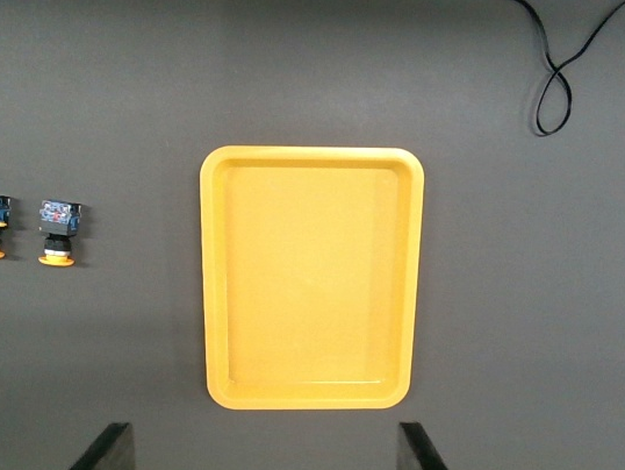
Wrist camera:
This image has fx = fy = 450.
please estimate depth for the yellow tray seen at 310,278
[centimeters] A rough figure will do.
58 cm
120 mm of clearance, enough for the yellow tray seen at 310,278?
no
